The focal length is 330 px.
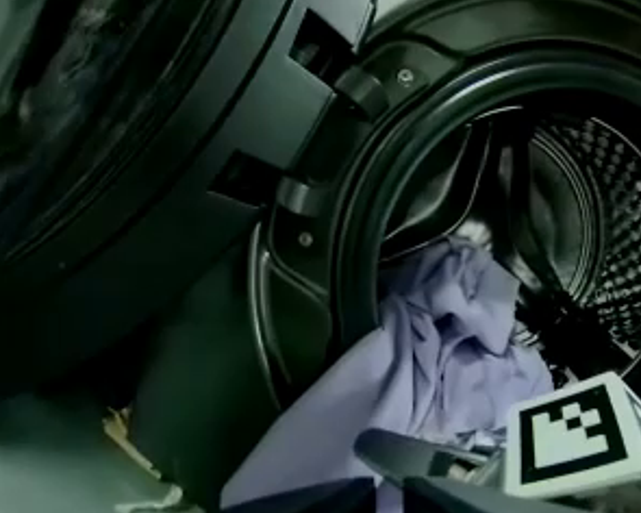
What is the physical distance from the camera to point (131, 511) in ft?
1.12

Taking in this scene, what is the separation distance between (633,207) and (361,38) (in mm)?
534

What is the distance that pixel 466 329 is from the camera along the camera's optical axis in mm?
268

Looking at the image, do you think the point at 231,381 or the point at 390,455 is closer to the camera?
the point at 390,455

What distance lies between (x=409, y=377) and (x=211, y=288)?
183 mm

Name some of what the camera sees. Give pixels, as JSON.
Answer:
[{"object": "door", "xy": [118, 83]}]

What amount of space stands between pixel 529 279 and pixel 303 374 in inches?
22.16

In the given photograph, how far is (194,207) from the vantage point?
18.1 centimetres

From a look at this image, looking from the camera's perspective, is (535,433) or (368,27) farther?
(368,27)

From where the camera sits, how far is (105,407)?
42.5 centimetres

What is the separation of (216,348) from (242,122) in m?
0.20

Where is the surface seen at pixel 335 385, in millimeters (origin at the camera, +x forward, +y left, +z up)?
(239, -10, -99)

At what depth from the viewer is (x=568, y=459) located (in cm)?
10.4

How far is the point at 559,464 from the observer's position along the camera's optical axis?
0.10 m

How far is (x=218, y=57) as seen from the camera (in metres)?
0.14

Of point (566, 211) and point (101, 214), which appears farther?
point (566, 211)

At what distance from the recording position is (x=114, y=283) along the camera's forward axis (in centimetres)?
18.4

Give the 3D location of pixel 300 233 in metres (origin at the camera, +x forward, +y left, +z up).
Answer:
(0.255, 0.015, 0.018)
